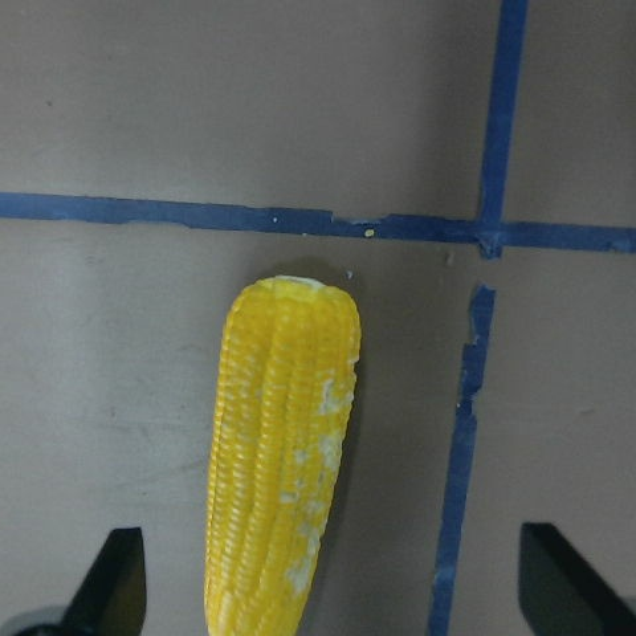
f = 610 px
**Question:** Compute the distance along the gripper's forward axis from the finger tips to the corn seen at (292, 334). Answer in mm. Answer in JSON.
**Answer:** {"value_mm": 65}

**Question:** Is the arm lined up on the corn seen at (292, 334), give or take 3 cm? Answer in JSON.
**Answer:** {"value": false}

